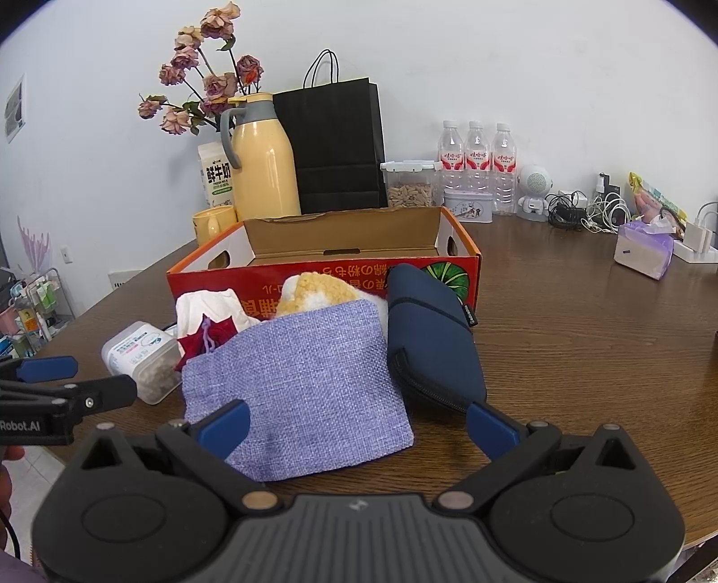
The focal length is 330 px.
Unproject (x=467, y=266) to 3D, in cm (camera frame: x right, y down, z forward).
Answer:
(9.9, -5.3, 29.3)

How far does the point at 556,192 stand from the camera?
0.683 m

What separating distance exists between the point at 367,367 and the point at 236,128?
0.610 m

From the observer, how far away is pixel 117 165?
2.949ft

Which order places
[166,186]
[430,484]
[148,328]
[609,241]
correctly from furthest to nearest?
[166,186] > [609,241] > [148,328] > [430,484]

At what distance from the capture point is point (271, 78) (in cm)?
68.6

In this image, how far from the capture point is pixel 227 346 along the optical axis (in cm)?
20.3

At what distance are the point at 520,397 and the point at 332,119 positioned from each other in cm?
67.4

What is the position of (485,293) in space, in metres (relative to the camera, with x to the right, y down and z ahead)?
(0.150, -0.036, 0.375)

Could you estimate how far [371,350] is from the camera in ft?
0.675

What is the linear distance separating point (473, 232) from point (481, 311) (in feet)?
1.044

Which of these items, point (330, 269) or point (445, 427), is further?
point (330, 269)

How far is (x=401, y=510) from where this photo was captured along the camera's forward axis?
0.053 m

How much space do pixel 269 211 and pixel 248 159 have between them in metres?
0.116

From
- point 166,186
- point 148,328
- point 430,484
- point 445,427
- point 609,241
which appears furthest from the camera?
point 166,186

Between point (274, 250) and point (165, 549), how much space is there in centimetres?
53.3

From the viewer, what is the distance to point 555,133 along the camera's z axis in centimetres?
61.1

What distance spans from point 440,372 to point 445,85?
0.752 metres

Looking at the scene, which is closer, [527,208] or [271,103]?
[271,103]

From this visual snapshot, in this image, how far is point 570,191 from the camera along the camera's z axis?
67.3cm

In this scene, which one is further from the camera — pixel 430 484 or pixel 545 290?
pixel 545 290

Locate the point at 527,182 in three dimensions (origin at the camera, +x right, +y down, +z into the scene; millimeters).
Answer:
(387, -326, 650)

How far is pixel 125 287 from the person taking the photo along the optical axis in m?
0.524
